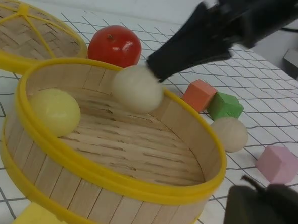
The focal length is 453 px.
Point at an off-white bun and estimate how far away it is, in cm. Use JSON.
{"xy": [136, 91], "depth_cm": 48.1}
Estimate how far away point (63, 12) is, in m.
0.831
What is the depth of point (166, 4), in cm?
100.8
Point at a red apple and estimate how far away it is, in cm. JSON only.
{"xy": [115, 46], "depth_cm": 63.1}
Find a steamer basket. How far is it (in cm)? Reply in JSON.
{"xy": [112, 190], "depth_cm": 35.9}
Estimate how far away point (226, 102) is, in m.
0.666
